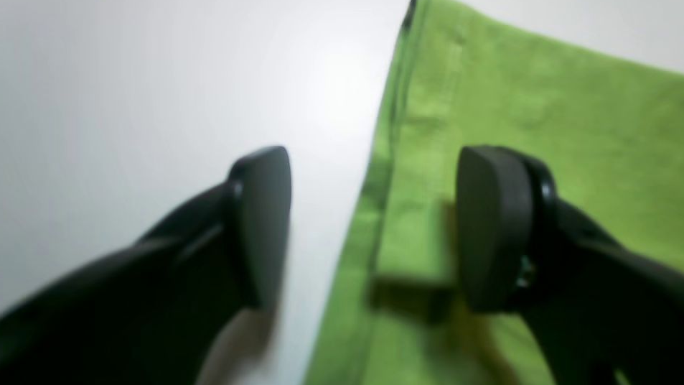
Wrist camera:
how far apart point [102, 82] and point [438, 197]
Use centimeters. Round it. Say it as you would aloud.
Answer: fourteen centimetres
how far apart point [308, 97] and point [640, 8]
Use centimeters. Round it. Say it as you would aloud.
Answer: sixteen centimetres
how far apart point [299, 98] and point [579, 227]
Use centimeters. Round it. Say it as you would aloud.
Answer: twelve centimetres
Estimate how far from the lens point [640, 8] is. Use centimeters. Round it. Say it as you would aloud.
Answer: seventeen centimetres
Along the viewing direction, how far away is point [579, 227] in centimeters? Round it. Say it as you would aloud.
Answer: eight centimetres
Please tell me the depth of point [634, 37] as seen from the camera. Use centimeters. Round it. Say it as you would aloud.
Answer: seventeen centimetres
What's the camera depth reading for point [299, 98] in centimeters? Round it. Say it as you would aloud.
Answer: sixteen centimetres
